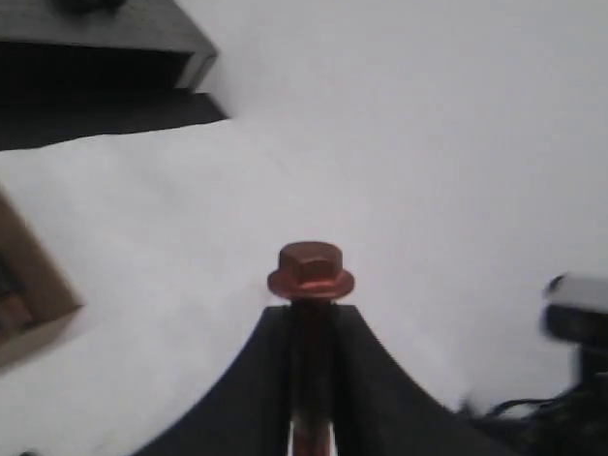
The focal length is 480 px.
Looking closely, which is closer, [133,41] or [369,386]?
[369,386]

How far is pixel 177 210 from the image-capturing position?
59.8 centimetres

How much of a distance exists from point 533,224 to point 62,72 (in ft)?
1.94

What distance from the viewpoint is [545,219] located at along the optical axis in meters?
0.56

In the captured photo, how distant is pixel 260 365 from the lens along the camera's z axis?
88 mm

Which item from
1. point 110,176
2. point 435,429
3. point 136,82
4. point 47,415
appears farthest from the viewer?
point 136,82

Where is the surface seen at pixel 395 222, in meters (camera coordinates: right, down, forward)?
(0.125, -0.008, 0.650)

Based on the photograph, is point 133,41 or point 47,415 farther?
point 133,41

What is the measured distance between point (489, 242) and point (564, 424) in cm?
39.7

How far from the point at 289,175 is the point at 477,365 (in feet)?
1.20

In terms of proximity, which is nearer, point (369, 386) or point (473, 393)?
point (369, 386)

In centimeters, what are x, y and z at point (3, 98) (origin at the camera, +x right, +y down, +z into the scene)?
(-33.1, -14.3, 52.6)

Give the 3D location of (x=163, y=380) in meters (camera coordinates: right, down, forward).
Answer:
(-0.127, 0.138, 0.441)

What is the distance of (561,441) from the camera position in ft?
0.73

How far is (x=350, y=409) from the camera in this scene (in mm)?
81

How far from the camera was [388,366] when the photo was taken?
0.09 meters

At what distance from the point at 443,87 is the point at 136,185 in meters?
0.39

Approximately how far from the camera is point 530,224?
1.873ft

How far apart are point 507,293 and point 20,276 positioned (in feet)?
1.74

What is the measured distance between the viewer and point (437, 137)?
1.958ft

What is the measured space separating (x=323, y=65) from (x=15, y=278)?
451 millimetres

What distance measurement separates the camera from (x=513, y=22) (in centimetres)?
52.4

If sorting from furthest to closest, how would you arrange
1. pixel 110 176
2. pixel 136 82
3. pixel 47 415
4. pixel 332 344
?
pixel 136 82
pixel 110 176
pixel 47 415
pixel 332 344
